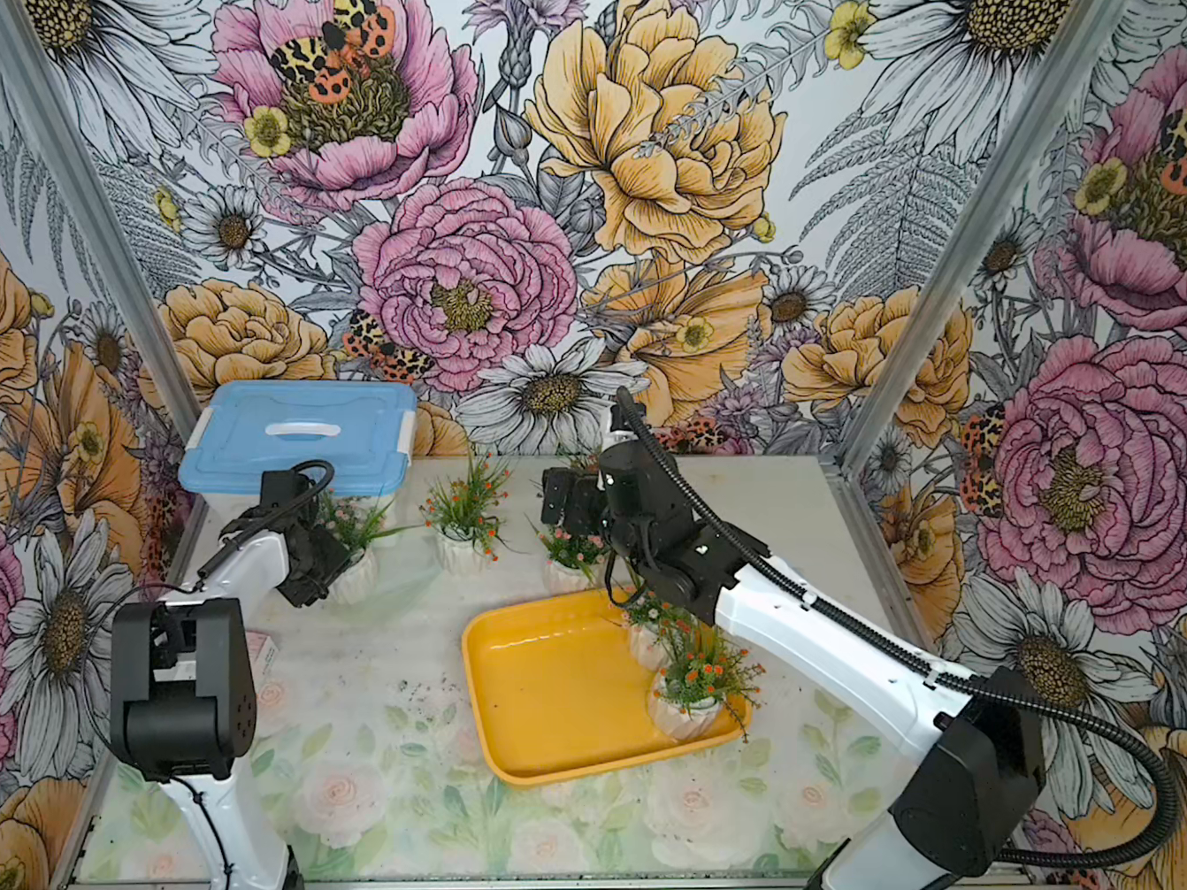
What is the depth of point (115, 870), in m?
0.805
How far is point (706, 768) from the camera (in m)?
0.886
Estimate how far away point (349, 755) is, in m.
0.895
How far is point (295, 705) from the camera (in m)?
0.935
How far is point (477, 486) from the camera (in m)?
1.011
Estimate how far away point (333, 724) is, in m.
0.919
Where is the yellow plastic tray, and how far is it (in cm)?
(557, 690), 94.7 cm
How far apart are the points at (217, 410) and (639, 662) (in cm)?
75.6
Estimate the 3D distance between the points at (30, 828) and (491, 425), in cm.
87.9
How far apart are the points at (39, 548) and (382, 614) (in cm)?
44.9
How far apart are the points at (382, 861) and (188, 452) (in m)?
0.638
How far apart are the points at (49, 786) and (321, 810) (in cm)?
33.6
